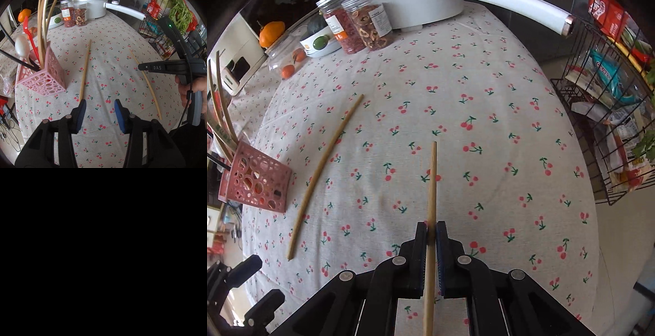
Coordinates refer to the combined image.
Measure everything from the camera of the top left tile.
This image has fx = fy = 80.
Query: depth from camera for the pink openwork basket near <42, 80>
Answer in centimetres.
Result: Looking through the camera, the pink openwork basket near <42, 80> is about 11.2 cm away.
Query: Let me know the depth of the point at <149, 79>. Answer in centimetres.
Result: Seen from the camera, the point at <149, 79> lies at a depth of 20.7 cm.
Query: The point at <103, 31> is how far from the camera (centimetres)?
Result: Looking through the camera, the point at <103, 31> is about 28.5 cm away.
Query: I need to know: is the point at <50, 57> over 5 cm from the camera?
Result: yep
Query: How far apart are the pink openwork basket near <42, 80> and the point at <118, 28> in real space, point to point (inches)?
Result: distance from the pink openwork basket near <42, 80> to the point at <118, 28> is roughly 14.2 in
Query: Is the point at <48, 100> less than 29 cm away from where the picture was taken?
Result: yep
